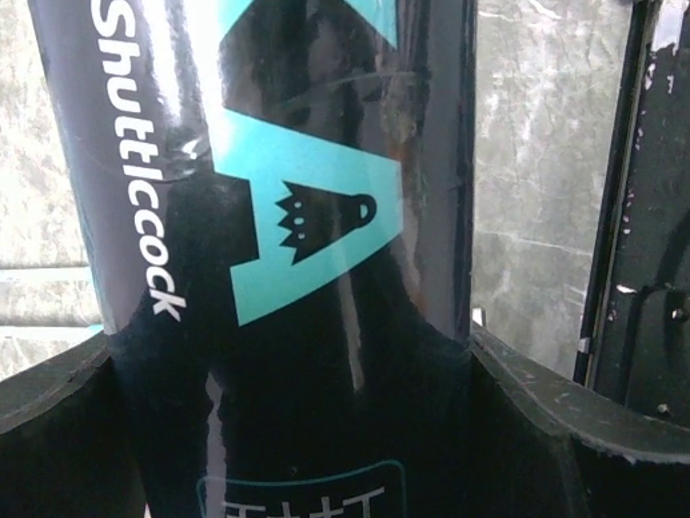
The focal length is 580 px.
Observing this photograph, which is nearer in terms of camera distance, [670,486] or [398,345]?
[670,486]

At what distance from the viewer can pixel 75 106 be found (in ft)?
0.237

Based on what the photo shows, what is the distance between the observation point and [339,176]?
71mm

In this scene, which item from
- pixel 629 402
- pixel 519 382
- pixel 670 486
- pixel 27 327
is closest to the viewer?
pixel 670 486

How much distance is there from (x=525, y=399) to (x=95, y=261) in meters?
0.068

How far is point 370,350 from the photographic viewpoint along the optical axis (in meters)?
0.081

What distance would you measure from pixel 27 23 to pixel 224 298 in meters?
0.356

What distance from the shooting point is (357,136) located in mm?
70

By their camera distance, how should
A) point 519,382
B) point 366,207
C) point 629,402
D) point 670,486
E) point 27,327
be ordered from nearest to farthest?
1. point 670,486
2. point 366,207
3. point 519,382
4. point 629,402
5. point 27,327

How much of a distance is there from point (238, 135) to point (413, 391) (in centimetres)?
4.6

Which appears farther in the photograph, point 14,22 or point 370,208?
point 14,22

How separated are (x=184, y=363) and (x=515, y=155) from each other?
221mm

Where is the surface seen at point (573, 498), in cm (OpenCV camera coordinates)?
(2.8, 3.0, 7.2)

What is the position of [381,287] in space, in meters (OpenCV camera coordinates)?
(0.005, 0.004, 0.078)

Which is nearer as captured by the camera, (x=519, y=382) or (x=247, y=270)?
(x=247, y=270)

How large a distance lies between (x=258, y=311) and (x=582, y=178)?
0.731ft

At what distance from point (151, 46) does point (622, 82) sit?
0.246 m

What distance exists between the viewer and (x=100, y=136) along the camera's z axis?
0.235 feet

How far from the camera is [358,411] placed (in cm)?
8.4

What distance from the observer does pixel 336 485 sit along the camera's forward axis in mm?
87

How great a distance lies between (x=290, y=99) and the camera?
0.066 meters

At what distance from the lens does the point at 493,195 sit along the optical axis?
0.270 m

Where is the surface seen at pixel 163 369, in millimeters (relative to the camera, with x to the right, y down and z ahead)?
(-26, 16, 83)
